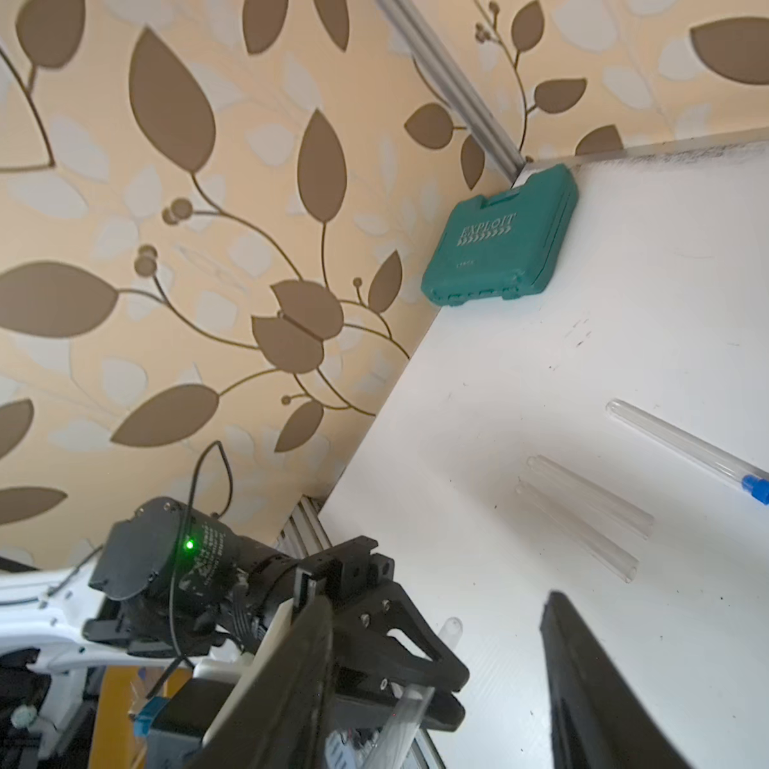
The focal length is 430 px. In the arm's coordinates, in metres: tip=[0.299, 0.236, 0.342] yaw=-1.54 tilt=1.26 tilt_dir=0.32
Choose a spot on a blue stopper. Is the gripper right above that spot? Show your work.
Blue stopper: pixel (760, 487)
Where the gripper would land: (765, 714)
Offset right in the image ≈ 0.055 m
Offset up in the image ≈ 0.131 m
Image right, in the arm's axes = (cos(yaw), sin(yaw)) = (cos(-1.54), sin(-1.54)) = (0.031, -1.000)
Image up, in the arm's axes = (-sin(yaw), cos(yaw)) = (1.000, 0.031)
Move = offset right × image right + offset up × image up = 0.055 × (0.031, -1.000) + 0.131 × (1.000, 0.031) = (0.133, -0.051) m
New position = tip + move = (0.299, 0.236) + (0.133, -0.051) = (0.432, 0.185) m
Length of the move = √(0.133² + (-0.051)²) = 0.142 m
Lined up (within 0.02 m)? 0.142 ≥ 0.02, so no
